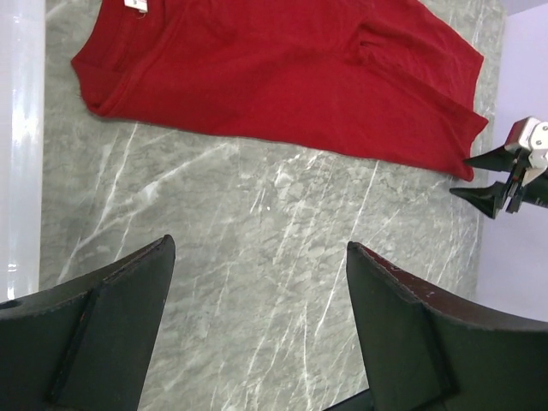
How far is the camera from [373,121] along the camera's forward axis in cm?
42.6

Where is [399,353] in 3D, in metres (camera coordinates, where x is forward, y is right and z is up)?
(0.086, 0.033, -0.038)

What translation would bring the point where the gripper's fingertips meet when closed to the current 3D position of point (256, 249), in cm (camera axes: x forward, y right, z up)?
(18.9, -1.1, -2.5)

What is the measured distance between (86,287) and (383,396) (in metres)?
0.091

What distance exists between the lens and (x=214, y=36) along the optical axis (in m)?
0.280

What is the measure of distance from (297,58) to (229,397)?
0.347 meters

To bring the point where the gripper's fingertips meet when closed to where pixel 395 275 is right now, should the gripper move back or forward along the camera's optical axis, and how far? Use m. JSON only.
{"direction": "back", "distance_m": 0.048}

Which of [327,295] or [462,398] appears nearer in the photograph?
[462,398]

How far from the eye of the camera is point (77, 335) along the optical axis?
0.077 meters

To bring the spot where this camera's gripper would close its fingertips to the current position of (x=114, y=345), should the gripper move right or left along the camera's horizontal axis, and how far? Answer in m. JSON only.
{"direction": "left", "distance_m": 0.039}

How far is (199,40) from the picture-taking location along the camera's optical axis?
272 millimetres

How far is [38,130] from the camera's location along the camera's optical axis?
133 mm

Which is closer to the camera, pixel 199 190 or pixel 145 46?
pixel 145 46

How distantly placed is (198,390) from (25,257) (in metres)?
0.234

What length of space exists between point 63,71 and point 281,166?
0.662 ft

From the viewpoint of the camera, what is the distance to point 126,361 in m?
0.103

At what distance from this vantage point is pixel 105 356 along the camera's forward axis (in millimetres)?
90

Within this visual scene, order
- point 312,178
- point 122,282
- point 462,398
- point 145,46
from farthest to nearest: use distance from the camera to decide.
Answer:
point 312,178
point 145,46
point 122,282
point 462,398

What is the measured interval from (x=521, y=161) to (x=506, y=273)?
389 millimetres

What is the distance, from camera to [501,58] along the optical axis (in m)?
0.702

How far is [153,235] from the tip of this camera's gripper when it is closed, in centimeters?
15.3

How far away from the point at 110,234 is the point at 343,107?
28.1cm

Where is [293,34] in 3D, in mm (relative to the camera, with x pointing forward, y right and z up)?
(331, 20, 172)

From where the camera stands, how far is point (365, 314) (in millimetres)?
118

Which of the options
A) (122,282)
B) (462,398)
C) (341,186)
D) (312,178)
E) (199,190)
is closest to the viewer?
(462,398)

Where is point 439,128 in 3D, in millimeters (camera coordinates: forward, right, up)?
(539, 270, 129)

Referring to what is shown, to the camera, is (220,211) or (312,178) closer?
(220,211)
